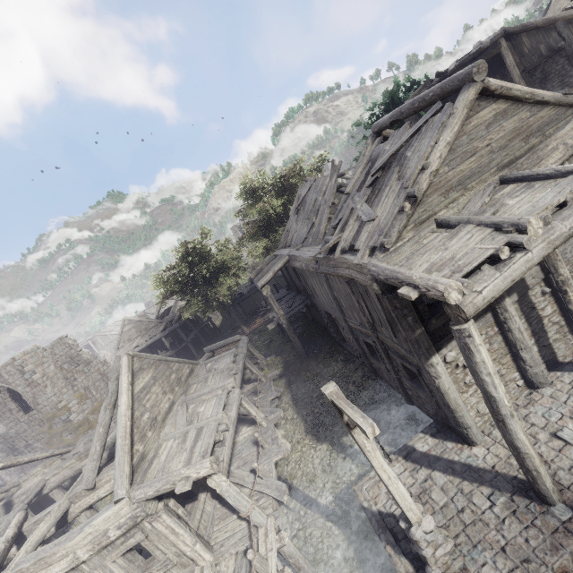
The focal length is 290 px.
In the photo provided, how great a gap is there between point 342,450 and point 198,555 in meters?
6.01

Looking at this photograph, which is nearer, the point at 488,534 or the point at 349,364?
the point at 488,534

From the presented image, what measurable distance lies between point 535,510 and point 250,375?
1512 cm

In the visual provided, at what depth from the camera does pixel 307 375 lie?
16.6 m

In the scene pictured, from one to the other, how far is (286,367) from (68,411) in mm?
18584

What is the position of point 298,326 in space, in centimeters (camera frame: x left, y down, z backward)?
(-93, 305, -2194)

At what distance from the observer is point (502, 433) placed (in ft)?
19.5

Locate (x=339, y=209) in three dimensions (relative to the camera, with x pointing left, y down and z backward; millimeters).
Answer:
(-2199, -3197, -11828)

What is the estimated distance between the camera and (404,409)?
38.3ft

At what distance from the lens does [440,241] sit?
6781 millimetres

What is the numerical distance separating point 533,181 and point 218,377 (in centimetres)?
1355

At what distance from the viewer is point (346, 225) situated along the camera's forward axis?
9867 mm

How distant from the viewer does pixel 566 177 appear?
6.50 metres

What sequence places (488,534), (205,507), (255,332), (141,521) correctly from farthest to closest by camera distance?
(255,332), (205,507), (141,521), (488,534)

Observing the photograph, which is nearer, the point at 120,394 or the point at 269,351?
the point at 120,394

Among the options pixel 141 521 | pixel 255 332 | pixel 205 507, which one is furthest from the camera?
pixel 255 332

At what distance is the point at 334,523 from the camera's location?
962cm

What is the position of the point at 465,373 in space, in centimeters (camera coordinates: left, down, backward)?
(-506, 247, -812)

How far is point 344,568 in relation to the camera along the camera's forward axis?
8.41 metres

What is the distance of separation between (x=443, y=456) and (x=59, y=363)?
28276 mm

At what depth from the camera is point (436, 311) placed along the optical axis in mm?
7863

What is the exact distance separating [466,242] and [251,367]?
13401mm

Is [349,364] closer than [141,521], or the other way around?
[141,521]
